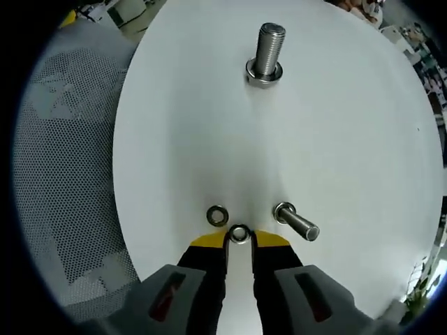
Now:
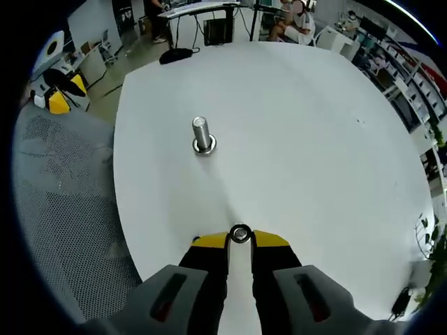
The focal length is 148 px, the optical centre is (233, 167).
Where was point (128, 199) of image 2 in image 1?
[129, 131]
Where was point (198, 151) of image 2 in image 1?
[252, 78]
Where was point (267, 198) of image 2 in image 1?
[331, 176]
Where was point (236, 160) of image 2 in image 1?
[303, 107]
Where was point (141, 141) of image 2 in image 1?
[167, 56]
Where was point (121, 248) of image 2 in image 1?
[109, 196]
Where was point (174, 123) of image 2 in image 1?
[220, 40]
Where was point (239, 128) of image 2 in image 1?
[310, 69]
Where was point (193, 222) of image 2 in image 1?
[218, 183]
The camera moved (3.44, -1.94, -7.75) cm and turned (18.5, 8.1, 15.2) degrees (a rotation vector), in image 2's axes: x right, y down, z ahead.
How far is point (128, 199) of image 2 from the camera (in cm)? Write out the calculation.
Same point in image 1: (129, 131)
Lens distortion: too large to triangulate
Depth ≈ 19.7 cm
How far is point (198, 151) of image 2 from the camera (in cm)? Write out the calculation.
Same point in image 1: (252, 78)
Lens distortion: too large to triangulate
Depth ≈ 21.7 cm
